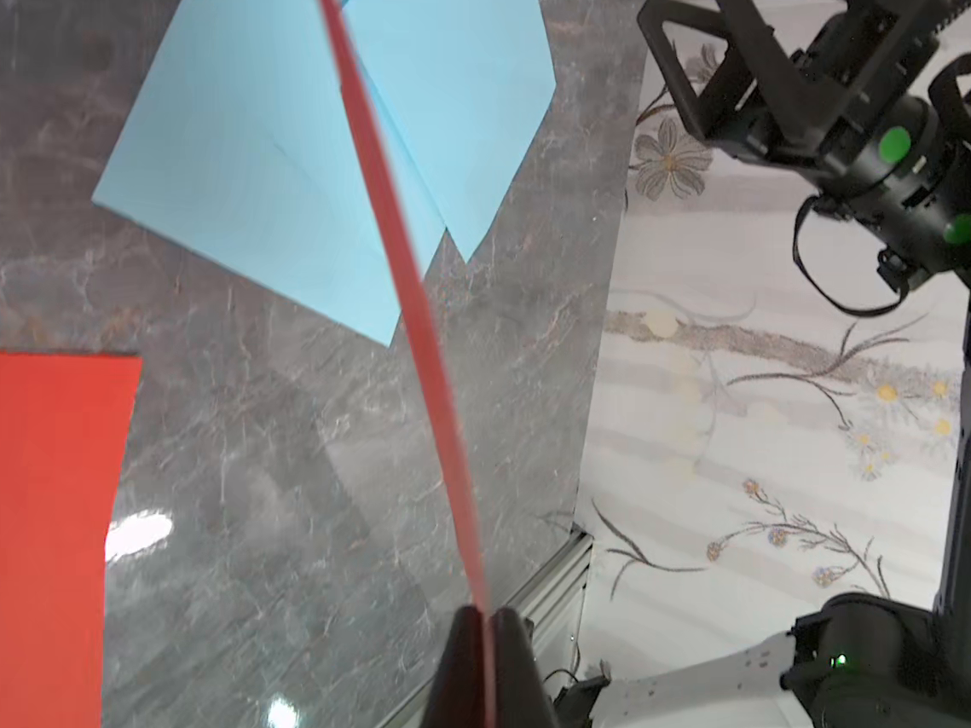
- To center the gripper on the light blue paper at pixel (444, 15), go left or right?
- From the hand's current position, the light blue paper at pixel (444, 15) is to the left.
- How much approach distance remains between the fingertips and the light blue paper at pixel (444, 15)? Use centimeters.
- The along-axis distance from the fingertips to the light blue paper at pixel (444, 15) works out to 35.3 centimeters.
